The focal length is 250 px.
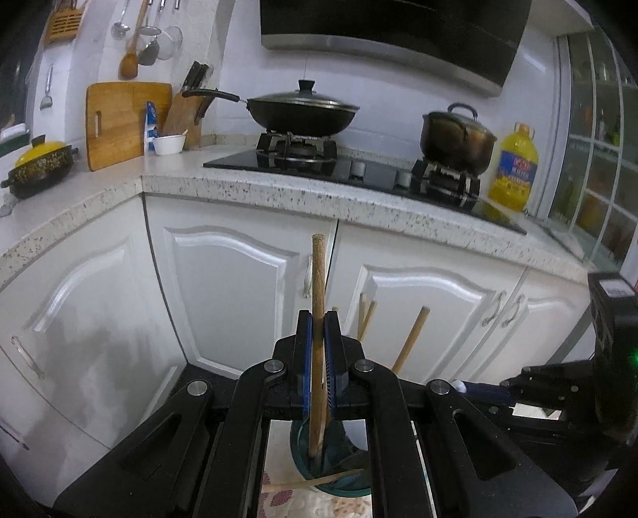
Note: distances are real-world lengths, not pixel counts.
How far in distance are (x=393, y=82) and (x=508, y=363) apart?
3.489 ft

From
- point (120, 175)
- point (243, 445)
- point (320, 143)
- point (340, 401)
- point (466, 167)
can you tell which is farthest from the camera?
point (320, 143)

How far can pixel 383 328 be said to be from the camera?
53.6 centimetres

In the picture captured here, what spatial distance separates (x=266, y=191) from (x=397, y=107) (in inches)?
27.80

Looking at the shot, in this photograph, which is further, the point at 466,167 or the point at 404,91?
the point at 404,91

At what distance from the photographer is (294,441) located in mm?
174

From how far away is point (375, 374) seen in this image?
7.5cm

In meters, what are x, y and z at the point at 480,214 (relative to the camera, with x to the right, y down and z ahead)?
(0.358, -0.101, 0.440)

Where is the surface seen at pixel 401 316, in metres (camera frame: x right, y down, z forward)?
(0.189, 0.124, 0.510)

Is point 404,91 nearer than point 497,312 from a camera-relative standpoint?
No

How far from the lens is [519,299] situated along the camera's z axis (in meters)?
0.44

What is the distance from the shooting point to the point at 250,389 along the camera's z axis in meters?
0.07

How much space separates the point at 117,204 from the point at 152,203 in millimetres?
95

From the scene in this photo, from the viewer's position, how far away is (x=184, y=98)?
610 mm

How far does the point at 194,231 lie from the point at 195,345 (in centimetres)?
44.3

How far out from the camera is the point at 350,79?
0.73 meters

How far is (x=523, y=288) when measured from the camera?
424mm

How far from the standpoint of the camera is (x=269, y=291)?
52.8cm

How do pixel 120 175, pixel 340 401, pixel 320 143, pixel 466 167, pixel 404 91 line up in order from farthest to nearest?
pixel 404 91, pixel 320 143, pixel 466 167, pixel 120 175, pixel 340 401

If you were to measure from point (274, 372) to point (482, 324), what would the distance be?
61.1 cm

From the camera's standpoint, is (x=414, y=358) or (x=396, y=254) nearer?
(x=396, y=254)

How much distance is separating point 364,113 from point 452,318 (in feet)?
2.49

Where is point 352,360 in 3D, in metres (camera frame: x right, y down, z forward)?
(0.014, 0.037, 0.086)
